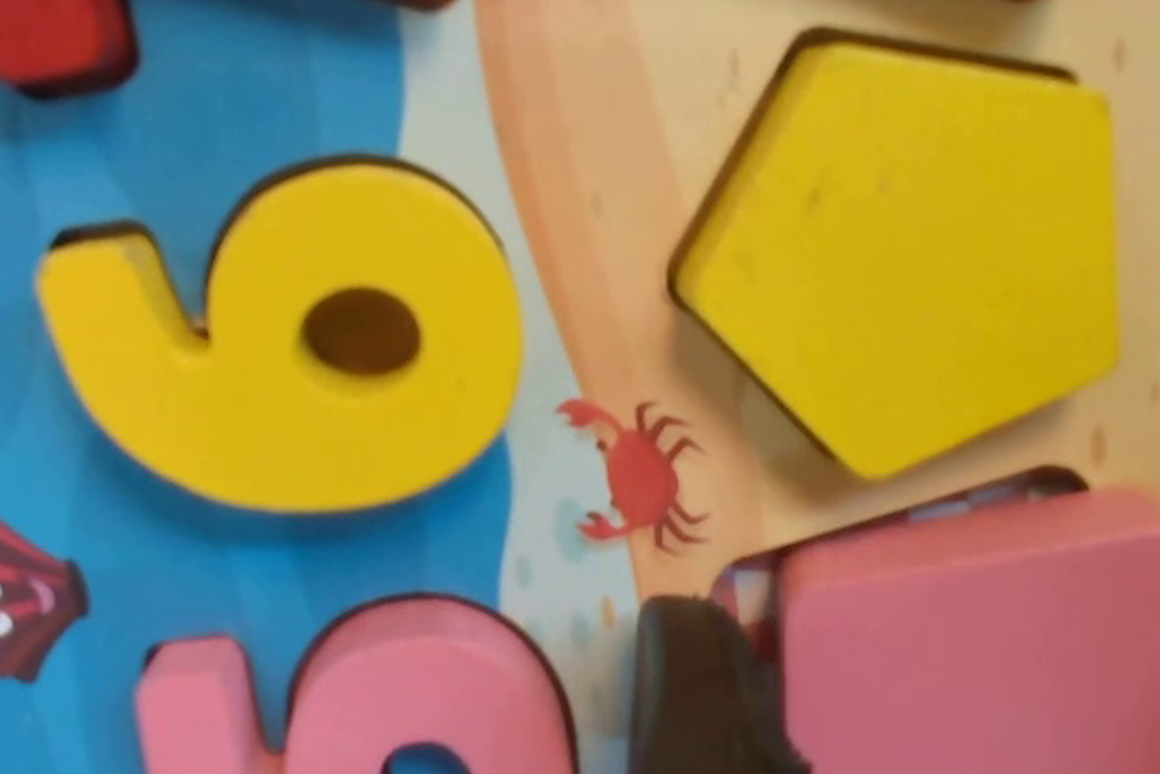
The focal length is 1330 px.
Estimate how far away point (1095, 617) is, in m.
0.111
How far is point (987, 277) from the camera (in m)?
0.107
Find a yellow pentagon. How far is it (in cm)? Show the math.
Pixel: (908, 240)
Opposite edges: (735, 148), (1114, 359)
Apparent size = sqrt((1114 - 735)^2 + (359 - 148)^2) = 434 px
Real size ≈ 3.5 cm
Depth = focal length * real size / apparent size = 1330 * 3.5 / 434 = 10.7 cm
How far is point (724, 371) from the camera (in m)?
0.116
